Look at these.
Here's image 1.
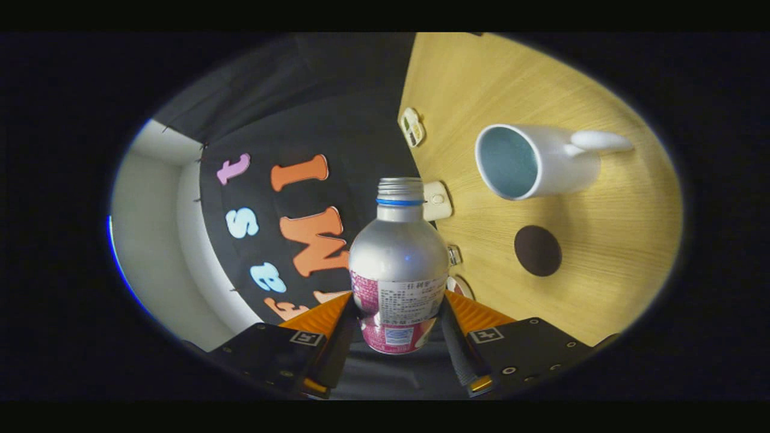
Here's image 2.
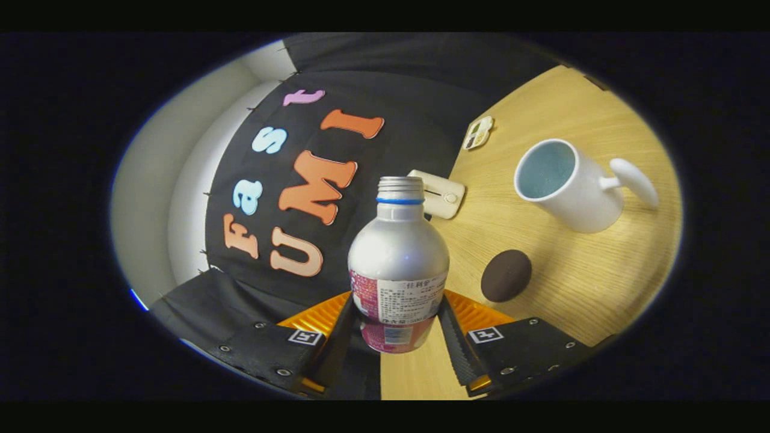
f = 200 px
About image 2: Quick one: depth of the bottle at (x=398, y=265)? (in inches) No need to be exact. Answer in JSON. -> {"estimate_in": 4}
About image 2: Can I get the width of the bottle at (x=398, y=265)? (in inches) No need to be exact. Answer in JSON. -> {"estimate_in": 2}
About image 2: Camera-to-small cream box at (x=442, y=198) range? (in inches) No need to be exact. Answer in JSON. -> {"estimate_in": 19}
